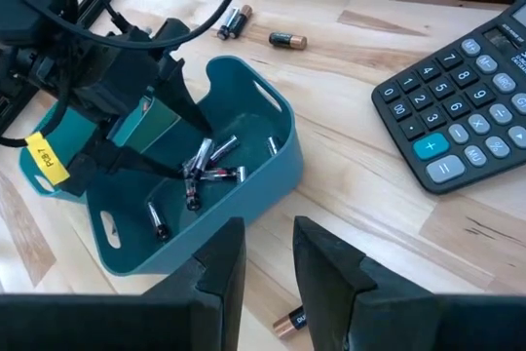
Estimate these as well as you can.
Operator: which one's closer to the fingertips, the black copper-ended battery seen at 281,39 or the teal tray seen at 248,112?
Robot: teal tray
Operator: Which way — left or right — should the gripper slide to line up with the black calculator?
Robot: right
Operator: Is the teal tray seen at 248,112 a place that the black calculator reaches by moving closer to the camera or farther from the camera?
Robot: farther
